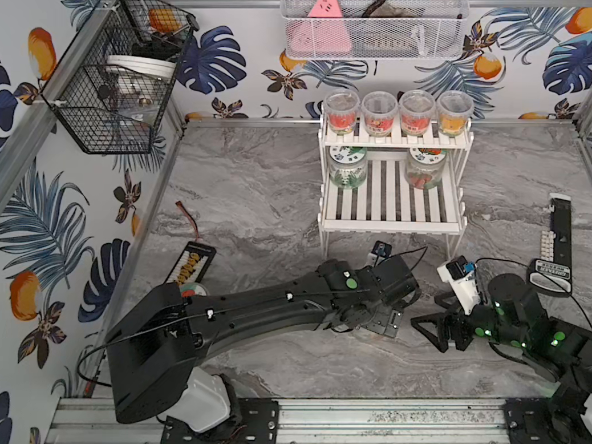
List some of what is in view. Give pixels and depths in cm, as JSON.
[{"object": "green lid seed jar", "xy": [348, 164], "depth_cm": 87.2}, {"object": "clear seed container", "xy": [341, 107], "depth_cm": 79.5}, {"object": "clear seed container", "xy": [379, 108], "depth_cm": 79.1}, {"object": "black wire basket", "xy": [108, 92], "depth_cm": 94.6}, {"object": "white slatted wooden shelf", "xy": [385, 203], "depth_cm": 91.3}, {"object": "white bowl in wire basket", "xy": [119, 68], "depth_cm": 79.7}]
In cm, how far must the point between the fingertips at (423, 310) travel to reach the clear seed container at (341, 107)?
41.3
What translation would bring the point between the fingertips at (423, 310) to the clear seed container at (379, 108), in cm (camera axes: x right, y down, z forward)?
-8.4, -38.0, -1.8
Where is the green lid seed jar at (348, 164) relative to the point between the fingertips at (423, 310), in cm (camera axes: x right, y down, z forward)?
-14.5, -27.8, 6.3
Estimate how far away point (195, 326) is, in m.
0.442
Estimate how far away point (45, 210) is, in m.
0.750
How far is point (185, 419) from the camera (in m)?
0.585
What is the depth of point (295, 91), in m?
1.206
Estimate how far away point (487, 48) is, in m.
1.093
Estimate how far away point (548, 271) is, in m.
0.935
